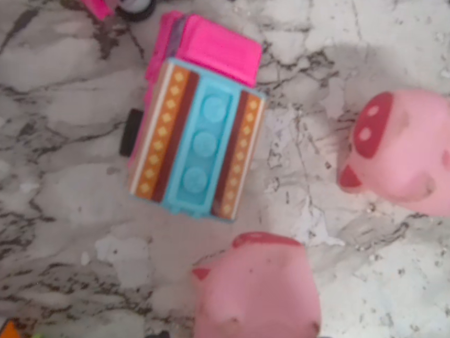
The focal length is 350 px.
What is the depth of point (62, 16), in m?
0.100
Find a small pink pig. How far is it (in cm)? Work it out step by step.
Pixel: (258, 298)
Endpoints: (194, 329), (319, 329)
Span in pixels = 319 - 194 = 125 px
Real span ≈ 3.1 cm
Depth = focal length · real span / span in pixels = 350 · 3.1 / 125 = 8.7 cm
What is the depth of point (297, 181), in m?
0.117
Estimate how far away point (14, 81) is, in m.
0.097
